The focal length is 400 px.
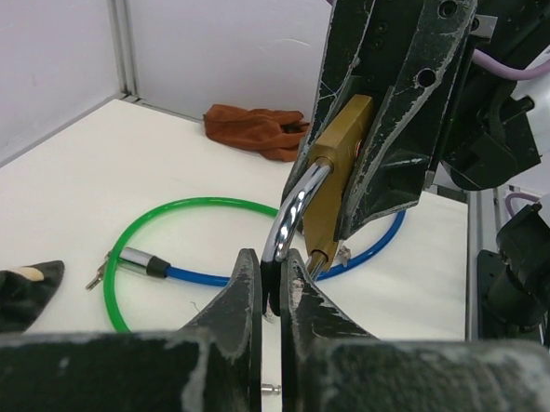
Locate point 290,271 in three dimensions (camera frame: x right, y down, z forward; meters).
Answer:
(0.005, 0.019, 0.116)

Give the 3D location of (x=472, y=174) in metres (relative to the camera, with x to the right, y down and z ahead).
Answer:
(0.149, -0.024, 0.300)

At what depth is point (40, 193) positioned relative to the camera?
0.582m

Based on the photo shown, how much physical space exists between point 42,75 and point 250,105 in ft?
1.213

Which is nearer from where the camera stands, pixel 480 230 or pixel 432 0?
pixel 432 0

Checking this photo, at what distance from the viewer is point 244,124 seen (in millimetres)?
731

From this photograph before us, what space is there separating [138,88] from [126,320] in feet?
1.977

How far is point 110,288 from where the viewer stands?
1.501 ft

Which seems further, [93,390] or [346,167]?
[346,167]

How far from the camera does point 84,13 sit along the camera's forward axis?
720mm

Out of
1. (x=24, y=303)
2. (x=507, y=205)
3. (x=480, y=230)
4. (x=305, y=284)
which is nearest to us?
(x=305, y=284)

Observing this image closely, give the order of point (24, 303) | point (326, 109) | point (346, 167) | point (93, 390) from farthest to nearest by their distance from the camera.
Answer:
point (24, 303) → point (326, 109) → point (346, 167) → point (93, 390)

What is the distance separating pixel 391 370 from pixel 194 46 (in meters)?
0.833

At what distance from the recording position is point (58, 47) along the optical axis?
0.689 metres

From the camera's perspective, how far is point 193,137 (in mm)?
737

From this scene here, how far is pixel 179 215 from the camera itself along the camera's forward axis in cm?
57.9

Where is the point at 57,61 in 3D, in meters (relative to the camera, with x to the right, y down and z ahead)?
(-0.378, -0.250, 0.698)

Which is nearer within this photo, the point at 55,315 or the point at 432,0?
the point at 432,0

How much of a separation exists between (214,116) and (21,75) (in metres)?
0.314

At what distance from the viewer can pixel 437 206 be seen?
65.9 centimetres

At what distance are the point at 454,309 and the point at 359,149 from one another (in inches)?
16.39

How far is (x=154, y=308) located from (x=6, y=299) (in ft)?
0.485

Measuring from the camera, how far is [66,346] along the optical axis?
3.4cm
